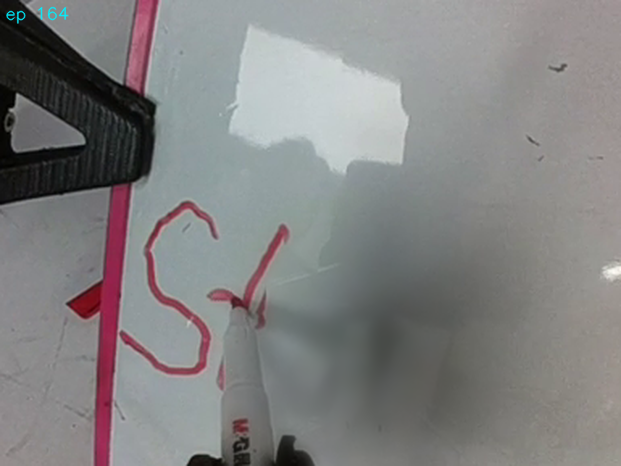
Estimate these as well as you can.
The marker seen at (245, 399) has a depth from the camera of 0.100 metres.
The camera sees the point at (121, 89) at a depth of 0.131 metres.
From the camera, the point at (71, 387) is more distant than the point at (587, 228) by 0.178 metres.
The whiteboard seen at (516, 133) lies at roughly 0.119 metres from the camera.
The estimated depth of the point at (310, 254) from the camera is 0.139 metres.
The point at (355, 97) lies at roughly 0.124 metres from the camera.
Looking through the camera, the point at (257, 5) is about 0.122 metres away.
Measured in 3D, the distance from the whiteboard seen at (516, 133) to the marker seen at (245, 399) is 0.081 metres.
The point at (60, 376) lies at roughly 0.303 metres from the camera.
